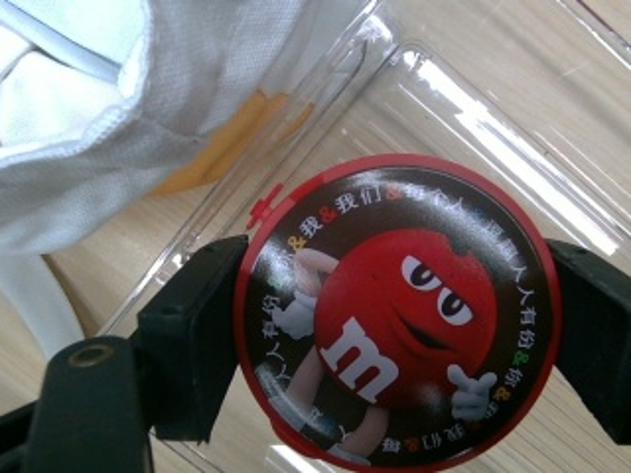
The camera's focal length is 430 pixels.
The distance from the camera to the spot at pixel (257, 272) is 7.1 centimetres.
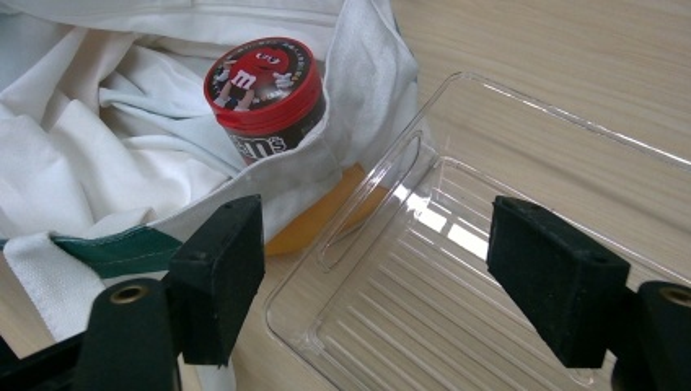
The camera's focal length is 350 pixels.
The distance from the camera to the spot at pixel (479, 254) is 21.5 centimetres.
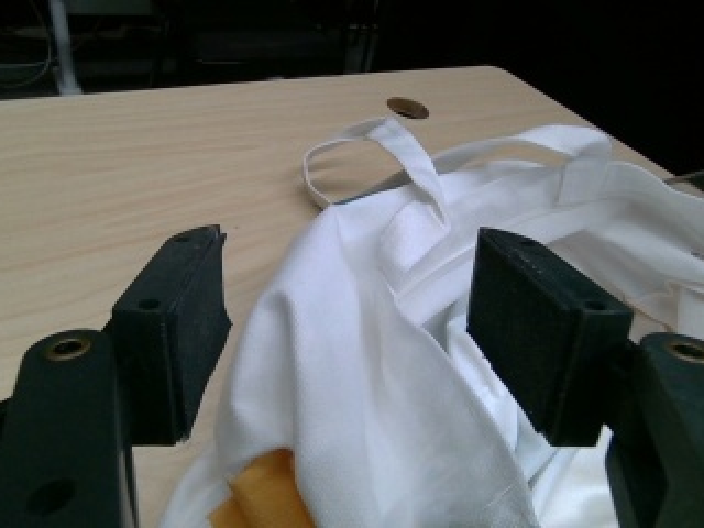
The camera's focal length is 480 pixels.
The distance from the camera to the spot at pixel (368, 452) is 14.5 centimetres.
